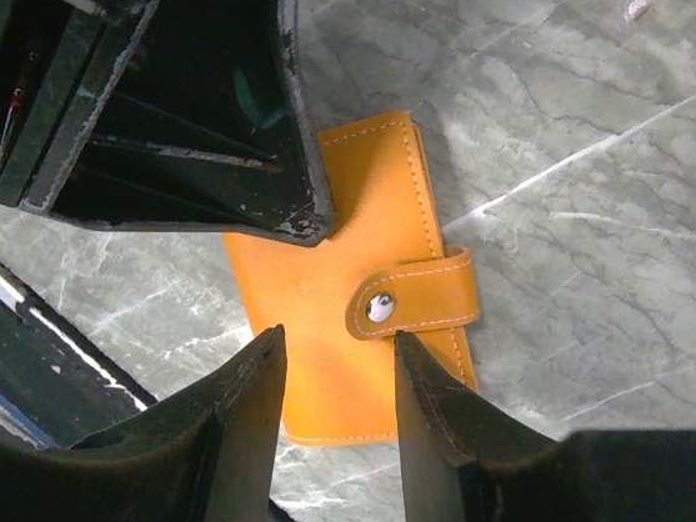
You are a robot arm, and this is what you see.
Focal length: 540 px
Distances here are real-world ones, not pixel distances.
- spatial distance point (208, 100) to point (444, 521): 94 millimetres
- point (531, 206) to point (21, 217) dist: 209 millimetres
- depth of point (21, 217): 235 millimetres
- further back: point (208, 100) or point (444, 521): point (208, 100)
